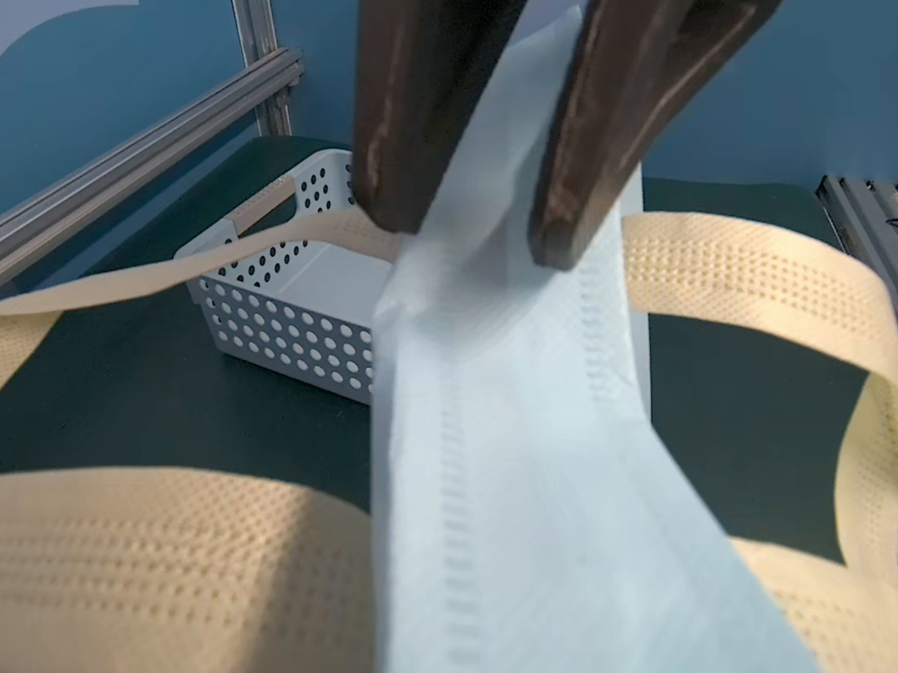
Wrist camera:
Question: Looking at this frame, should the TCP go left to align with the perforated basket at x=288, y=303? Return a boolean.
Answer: True

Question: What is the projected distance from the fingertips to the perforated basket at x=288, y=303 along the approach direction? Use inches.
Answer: 10.3 inches

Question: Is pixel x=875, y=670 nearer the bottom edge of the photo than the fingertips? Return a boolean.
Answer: True

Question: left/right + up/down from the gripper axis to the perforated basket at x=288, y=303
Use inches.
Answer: Left 3.9 inches and down 2.9 inches

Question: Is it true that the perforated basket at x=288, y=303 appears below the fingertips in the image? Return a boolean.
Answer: False

